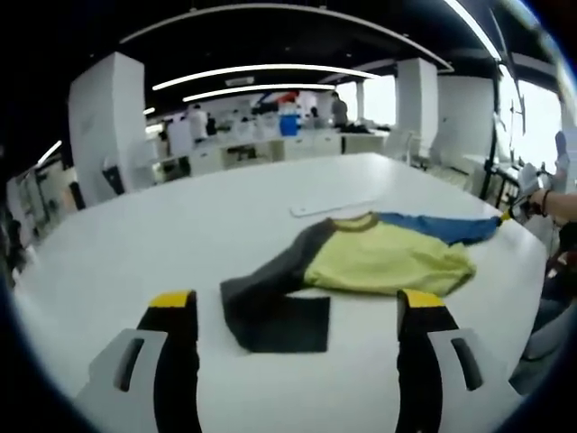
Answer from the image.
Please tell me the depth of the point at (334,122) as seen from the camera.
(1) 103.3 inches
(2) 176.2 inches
2
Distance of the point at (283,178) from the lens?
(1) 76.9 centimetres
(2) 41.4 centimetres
1
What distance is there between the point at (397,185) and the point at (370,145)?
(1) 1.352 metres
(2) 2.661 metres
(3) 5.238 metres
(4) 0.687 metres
2
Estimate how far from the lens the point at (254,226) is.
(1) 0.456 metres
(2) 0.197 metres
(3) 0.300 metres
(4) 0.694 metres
1
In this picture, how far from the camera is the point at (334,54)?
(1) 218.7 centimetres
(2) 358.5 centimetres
2
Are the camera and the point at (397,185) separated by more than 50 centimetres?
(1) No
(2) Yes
2
